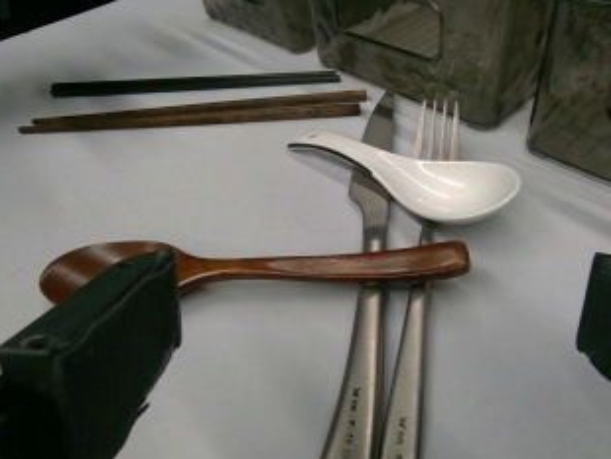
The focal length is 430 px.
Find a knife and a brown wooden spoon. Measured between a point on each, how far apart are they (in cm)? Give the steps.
Knife: pixel (351, 448), depth ≈ 13.2 cm
Brown wooden spoon: pixel (428, 262), depth ≈ 16.0 cm
Offset in the image plane ≈ 6.3 cm
Depth offset = 16.0 − 13.2 = 2.8 cm
Distance = √(offset in the image plane² + depth offset²) = √(6.3² + 2.8²) = 6.9 cm
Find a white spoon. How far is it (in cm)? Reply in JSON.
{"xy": [452, 192], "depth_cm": 18.8}
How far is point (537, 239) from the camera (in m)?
0.181
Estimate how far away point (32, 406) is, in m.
0.054
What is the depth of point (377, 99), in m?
0.271
